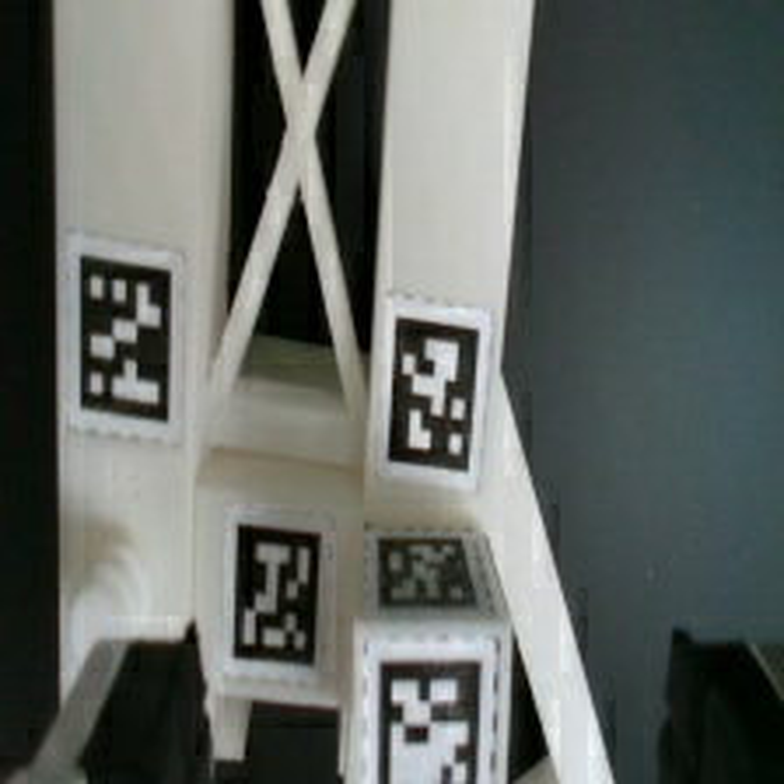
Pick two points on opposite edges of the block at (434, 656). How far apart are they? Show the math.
Real span: about 2.9 cm
Edges: (358, 656), (509, 656)
Span in pixels = 509 - 358 = 151 px
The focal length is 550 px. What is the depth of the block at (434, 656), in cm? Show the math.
Depth = focal length * real span / span in pixels = 550 * 2.9 / 151 = 10.6 cm
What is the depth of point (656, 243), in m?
0.230
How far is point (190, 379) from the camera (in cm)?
12.4
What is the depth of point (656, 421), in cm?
24.1
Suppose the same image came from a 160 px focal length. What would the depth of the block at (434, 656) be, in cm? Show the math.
Depth = focal length * real span / span in pixels = 160 * 2.9 / 151 = 3.1 cm
